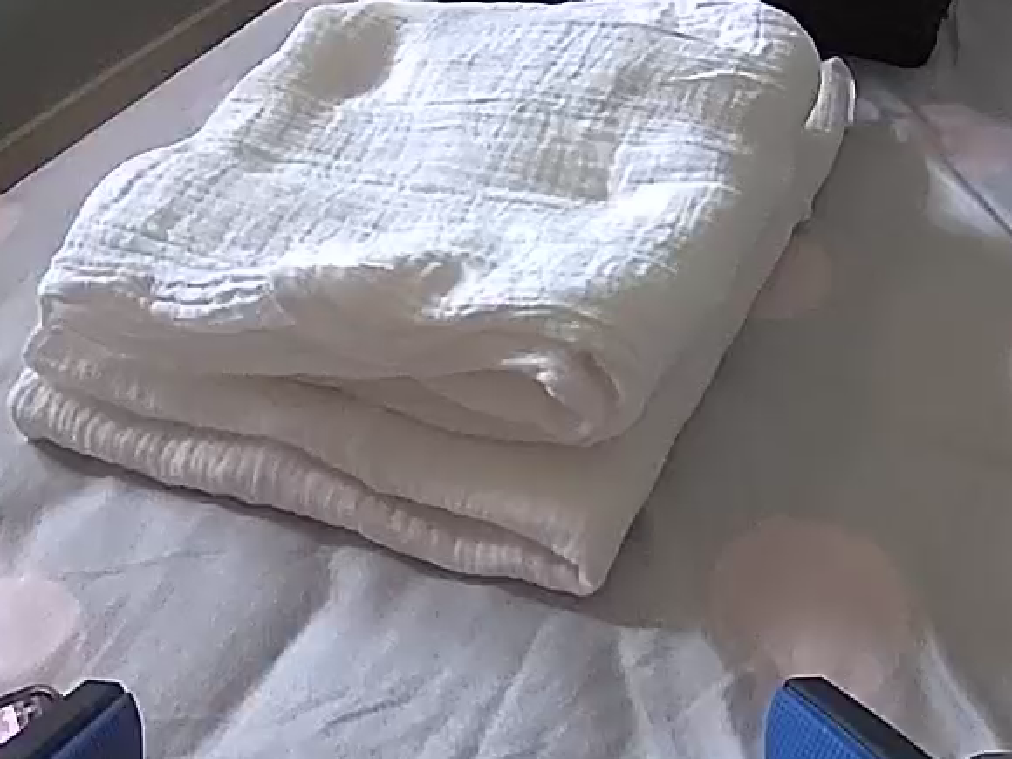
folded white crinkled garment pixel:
column 454, row 257
